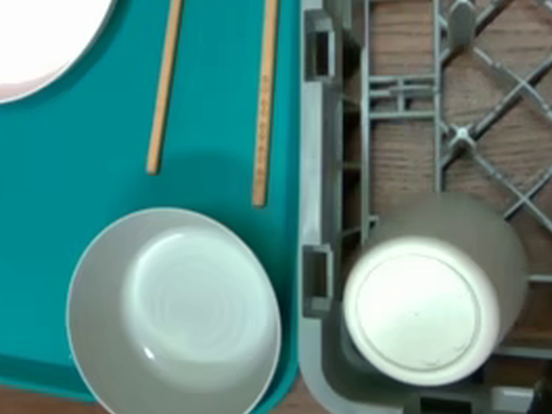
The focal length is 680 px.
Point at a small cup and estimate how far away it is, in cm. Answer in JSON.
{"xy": [438, 283], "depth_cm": 23.9}
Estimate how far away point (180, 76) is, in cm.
40.0
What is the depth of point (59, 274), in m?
0.43
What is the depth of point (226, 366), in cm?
38.0
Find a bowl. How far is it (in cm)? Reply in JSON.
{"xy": [172, 300], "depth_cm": 39.2}
